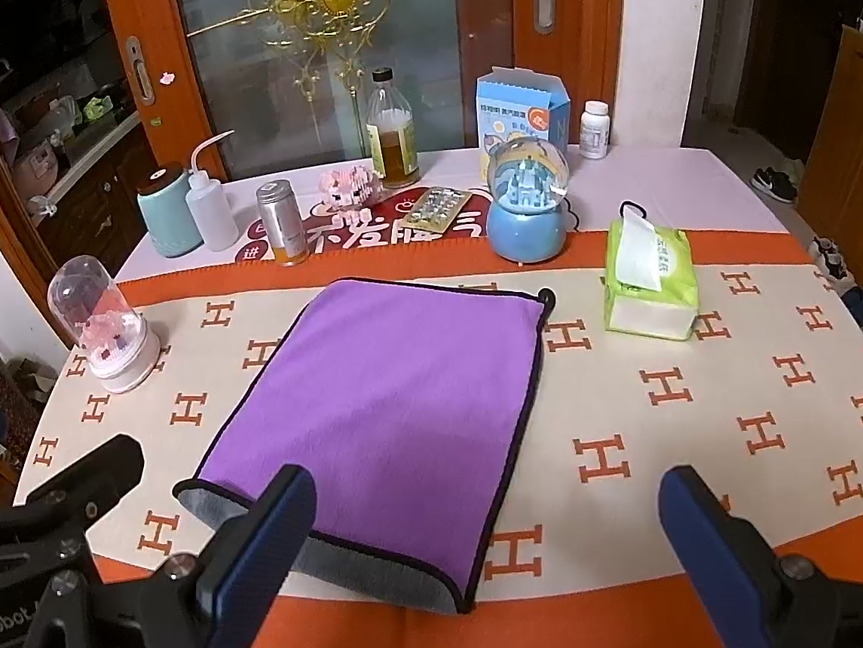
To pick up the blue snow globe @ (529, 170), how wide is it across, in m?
0.087
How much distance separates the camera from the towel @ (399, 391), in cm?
44.6
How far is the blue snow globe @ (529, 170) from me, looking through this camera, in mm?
510
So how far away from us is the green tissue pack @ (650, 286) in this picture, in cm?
45.9
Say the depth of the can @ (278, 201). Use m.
0.532
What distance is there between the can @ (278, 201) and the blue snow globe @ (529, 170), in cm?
31.9
